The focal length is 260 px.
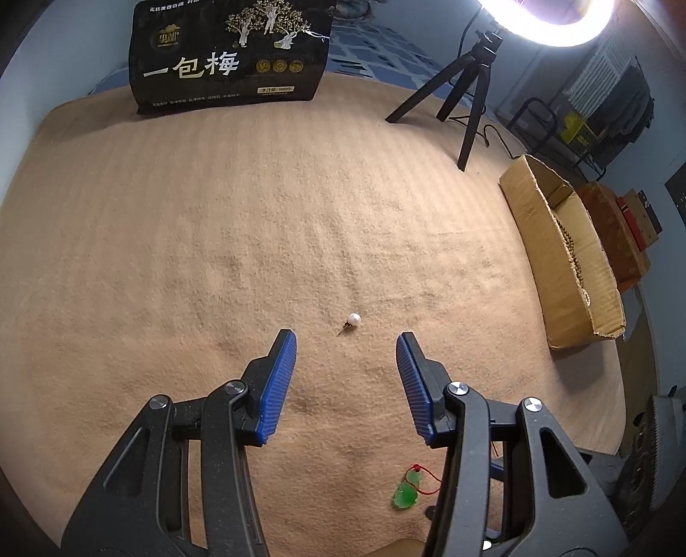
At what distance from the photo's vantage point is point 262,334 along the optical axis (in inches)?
6.10

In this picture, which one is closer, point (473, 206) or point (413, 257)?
point (413, 257)

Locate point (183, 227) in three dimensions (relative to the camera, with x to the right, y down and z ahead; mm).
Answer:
(-120, -32, 170)

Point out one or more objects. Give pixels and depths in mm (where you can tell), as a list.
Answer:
- tripod [482,96]: 252 mm
- ring light [553,21]
- black snack bag [231,56]: 200 mm
- cardboard box [562,256]: 209 mm
- white pearl earring [353,319]: 173 mm
- tan blanket [214,239]: 174 mm

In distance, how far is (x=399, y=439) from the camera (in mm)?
145

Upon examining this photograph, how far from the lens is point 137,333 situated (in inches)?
5.04

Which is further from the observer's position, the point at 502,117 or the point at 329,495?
the point at 502,117

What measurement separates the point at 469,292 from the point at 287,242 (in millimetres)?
160

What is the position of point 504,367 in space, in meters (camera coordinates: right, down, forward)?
(0.142, 0.086, 0.191)

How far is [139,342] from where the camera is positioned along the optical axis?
0.414 ft

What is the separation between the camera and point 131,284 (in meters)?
0.14

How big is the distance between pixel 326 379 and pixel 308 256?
0.09m

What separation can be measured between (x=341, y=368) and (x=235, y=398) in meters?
0.10

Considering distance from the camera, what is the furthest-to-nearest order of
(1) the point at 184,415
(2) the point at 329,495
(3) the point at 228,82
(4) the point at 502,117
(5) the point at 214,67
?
(4) the point at 502,117, (3) the point at 228,82, (5) the point at 214,67, (2) the point at 329,495, (1) the point at 184,415

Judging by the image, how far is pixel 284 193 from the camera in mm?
209

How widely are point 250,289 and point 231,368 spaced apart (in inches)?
2.09

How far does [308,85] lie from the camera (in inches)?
10.66

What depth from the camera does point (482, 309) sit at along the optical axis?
211mm
